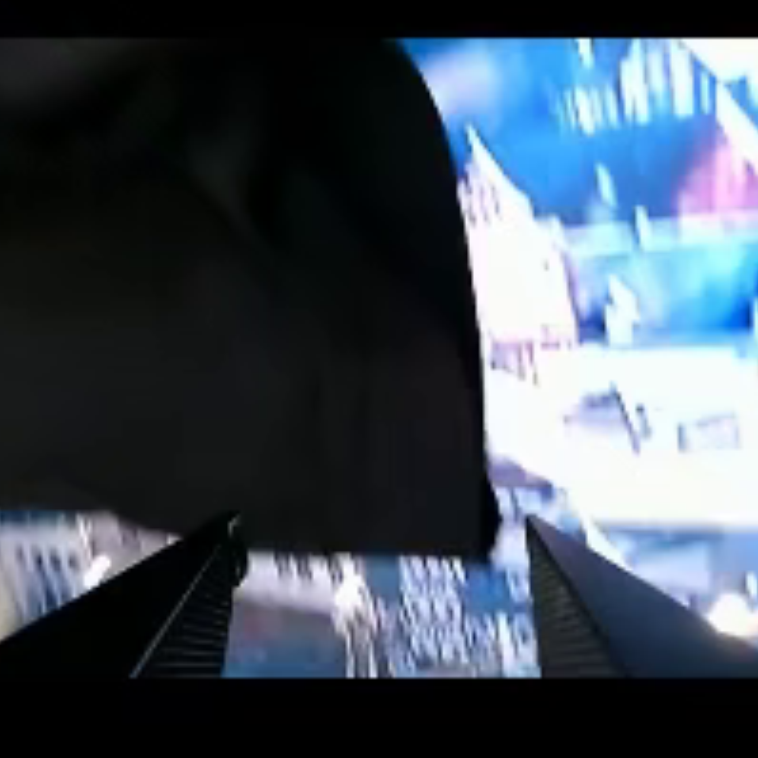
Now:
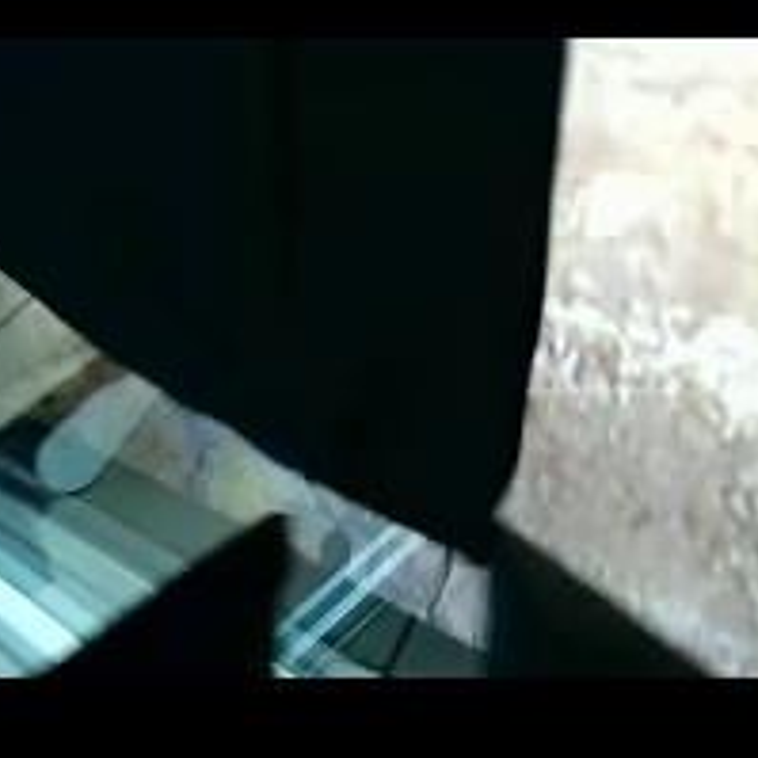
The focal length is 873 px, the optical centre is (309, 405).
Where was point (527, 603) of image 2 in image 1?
on the gripper
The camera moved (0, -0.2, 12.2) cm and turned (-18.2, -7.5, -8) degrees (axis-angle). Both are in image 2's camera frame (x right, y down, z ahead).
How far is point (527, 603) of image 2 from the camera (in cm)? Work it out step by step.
Same point in image 1: it moves with the camera, so can't triangulate
Depth by eye ≈ 12.6 cm
